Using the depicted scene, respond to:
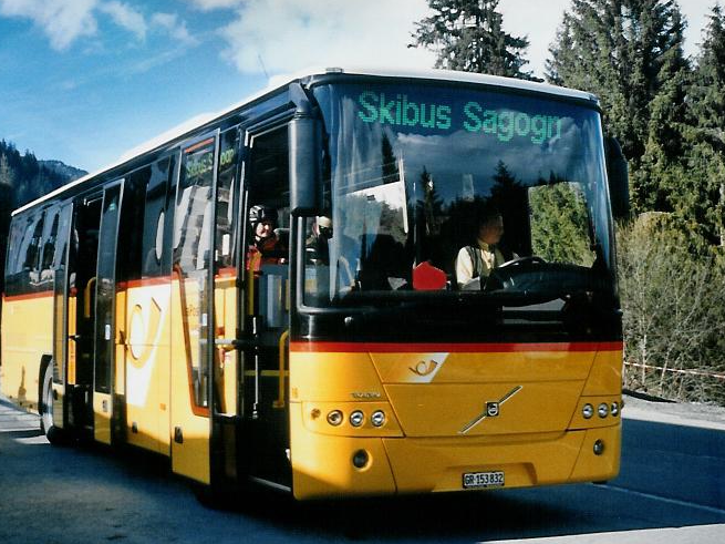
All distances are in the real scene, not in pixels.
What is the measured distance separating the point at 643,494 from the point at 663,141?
20.4 meters

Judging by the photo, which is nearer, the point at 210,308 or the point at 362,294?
the point at 362,294

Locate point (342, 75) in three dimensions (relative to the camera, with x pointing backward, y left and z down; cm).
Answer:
(-689, 13, -130)

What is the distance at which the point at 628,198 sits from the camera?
25.6 feet

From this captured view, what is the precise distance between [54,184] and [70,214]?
630 mm

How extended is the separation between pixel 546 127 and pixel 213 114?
2804 millimetres

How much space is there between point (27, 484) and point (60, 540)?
2.68m

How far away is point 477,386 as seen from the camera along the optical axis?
6956mm

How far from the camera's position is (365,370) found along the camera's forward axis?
6.69m

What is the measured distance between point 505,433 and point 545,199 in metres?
1.65

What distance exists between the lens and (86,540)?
7340mm

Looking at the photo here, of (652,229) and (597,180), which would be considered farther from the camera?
(652,229)

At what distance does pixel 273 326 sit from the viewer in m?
7.39

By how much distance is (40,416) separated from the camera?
13.6m

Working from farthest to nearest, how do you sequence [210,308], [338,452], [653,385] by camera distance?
[653,385], [210,308], [338,452]

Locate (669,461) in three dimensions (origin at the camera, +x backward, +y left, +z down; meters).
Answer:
(-11.82, -3.47, 2.14)

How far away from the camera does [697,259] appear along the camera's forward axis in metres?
26.3

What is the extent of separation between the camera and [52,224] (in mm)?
12816

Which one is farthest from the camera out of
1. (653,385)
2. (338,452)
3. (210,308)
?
(653,385)

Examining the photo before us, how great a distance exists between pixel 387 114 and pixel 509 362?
186cm

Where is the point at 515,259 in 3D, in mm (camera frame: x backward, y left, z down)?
(-7078, -1039, -83)

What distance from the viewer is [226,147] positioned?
822 cm

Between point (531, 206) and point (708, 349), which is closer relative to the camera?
point (531, 206)
